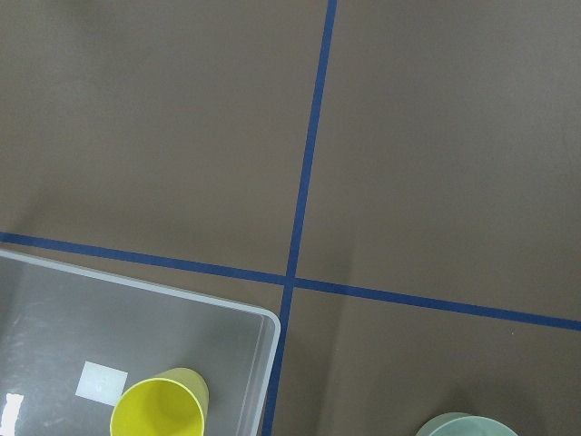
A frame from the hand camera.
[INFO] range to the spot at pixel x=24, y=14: 46.5 cm
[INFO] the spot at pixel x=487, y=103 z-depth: 46.8 cm
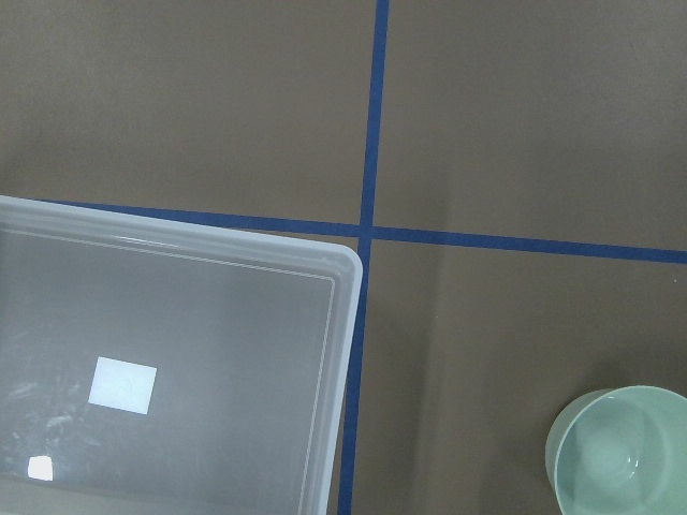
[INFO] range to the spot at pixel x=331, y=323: 37.5 cm
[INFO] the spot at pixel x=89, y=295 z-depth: 37.4 cm
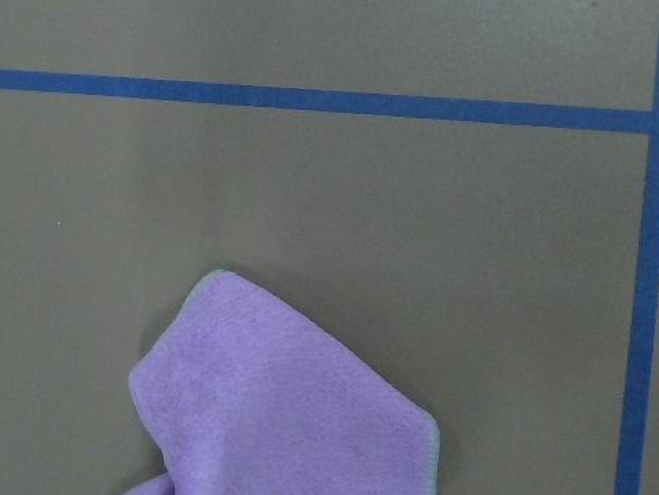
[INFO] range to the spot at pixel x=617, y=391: 27.8 cm
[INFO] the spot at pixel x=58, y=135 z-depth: 31.1 cm
